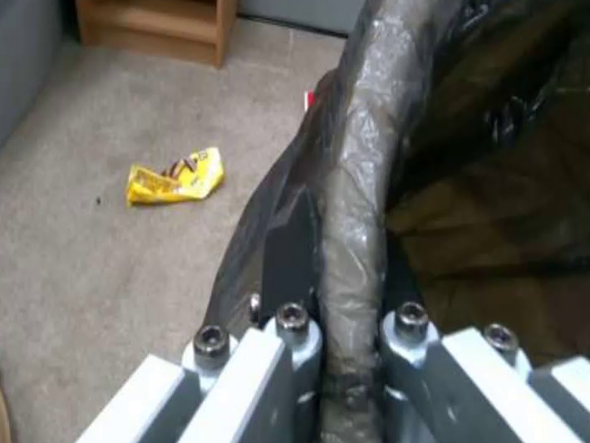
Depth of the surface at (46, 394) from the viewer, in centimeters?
51.5
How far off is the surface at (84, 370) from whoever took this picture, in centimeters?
54.3
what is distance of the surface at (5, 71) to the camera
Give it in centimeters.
76.9
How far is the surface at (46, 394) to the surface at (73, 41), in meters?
0.824
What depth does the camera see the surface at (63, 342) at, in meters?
0.563
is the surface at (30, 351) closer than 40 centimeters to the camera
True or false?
false
